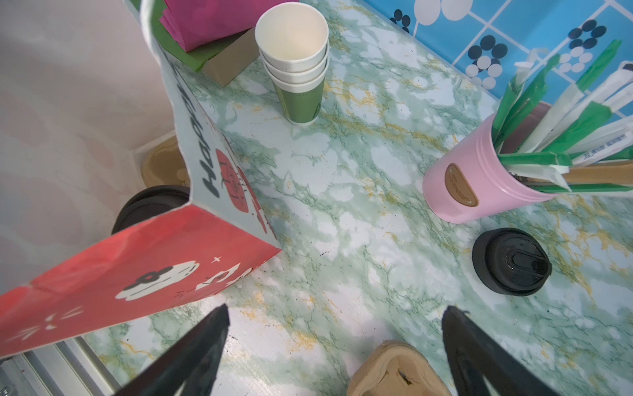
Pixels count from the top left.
From the camera's viewpoint, the closer of the spot at (327, 35) and the spot at (412, 168) is the spot at (327, 35).
The distance from the camera to the spot at (209, 248) comes out to 130 millimetres.
The spot at (375, 30) is more remote from the camera than the spot at (564, 218) by 89 millimetres.
